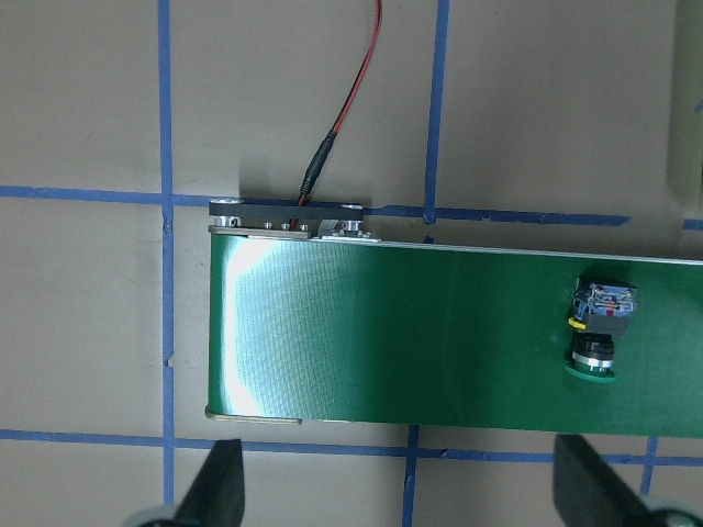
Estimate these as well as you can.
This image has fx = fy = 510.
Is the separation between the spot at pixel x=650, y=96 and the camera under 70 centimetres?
yes

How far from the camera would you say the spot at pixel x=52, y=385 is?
~49.1 centimetres

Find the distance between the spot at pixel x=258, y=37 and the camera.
~44.1 centimetres

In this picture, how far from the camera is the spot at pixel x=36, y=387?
~49.1 centimetres

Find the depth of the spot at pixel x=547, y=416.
~42.5 centimetres

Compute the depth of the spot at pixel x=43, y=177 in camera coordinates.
~45.8 centimetres

